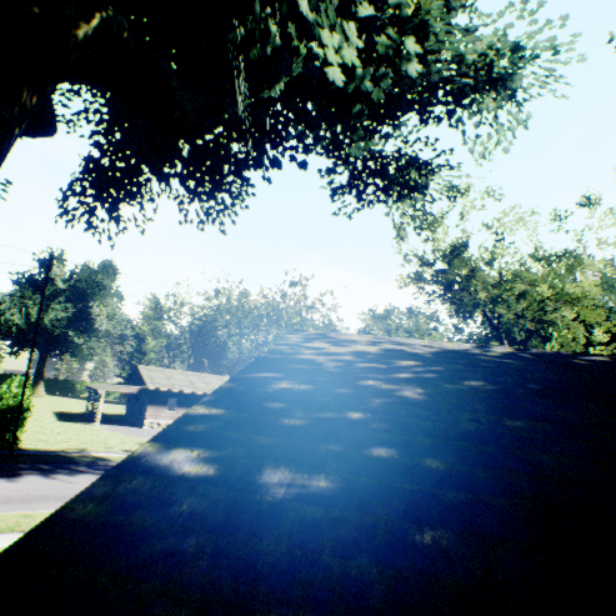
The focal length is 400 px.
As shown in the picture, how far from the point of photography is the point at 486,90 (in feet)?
71.8

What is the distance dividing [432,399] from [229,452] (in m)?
2.21

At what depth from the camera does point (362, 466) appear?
2.52m

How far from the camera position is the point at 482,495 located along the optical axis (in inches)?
89.9

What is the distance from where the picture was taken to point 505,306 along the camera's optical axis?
25715mm

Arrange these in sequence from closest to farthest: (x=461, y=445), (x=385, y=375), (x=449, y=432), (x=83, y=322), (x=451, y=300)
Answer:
1. (x=461, y=445)
2. (x=449, y=432)
3. (x=385, y=375)
4. (x=451, y=300)
5. (x=83, y=322)

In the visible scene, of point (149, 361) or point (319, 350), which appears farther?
point (149, 361)

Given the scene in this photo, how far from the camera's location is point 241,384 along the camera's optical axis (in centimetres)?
403

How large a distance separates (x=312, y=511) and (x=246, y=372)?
8.40ft

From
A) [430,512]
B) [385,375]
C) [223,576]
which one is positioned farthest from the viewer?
[385,375]

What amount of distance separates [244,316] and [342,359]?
74.2 m

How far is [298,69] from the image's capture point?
1265 cm

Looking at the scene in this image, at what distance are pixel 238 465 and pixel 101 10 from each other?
1287 cm

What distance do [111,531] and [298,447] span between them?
129 cm

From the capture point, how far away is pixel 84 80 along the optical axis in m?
12.1

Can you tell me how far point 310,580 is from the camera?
61.3 inches

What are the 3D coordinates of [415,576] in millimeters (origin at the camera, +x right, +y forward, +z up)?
(453, 1624, -1137)

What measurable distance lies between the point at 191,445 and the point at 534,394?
3.59m

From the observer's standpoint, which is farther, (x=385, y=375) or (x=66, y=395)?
(x=66, y=395)

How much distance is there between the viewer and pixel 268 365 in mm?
4812

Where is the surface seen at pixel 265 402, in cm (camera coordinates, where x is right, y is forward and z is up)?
(-39, 354, -87)

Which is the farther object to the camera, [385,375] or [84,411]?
[84,411]

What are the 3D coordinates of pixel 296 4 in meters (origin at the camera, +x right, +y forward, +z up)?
(-0.17, 5.66, 3.99)
